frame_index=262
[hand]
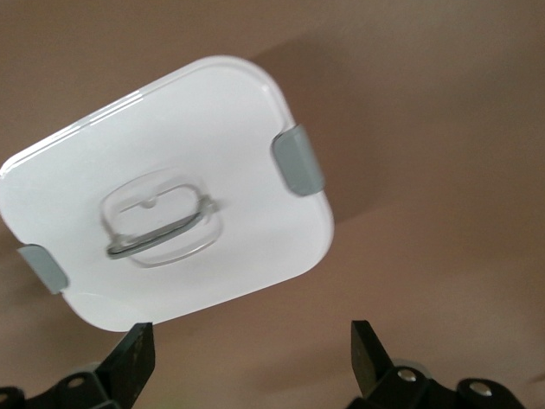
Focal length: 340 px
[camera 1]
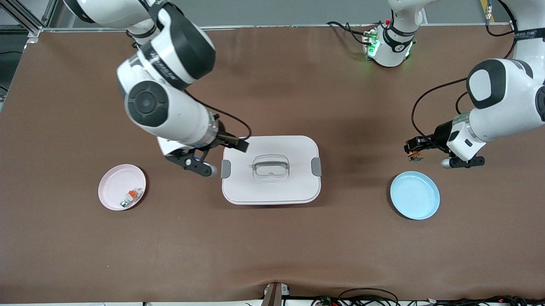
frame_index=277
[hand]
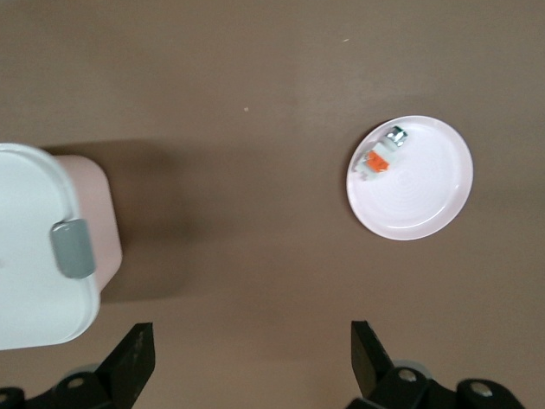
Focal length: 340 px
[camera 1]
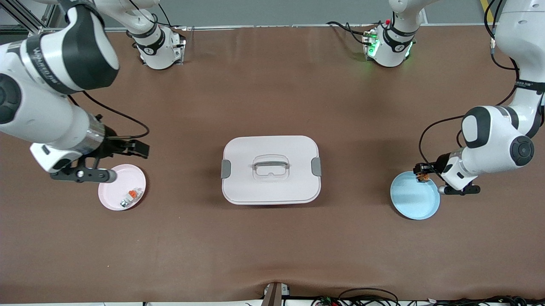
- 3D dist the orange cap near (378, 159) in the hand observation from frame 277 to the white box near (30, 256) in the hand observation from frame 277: 448 millimeters
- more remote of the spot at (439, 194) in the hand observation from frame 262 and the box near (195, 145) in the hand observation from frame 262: the spot at (439, 194) in the hand observation from frame 262
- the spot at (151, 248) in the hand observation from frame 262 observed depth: 368 millimeters
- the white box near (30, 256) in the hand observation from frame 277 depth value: 371 millimeters
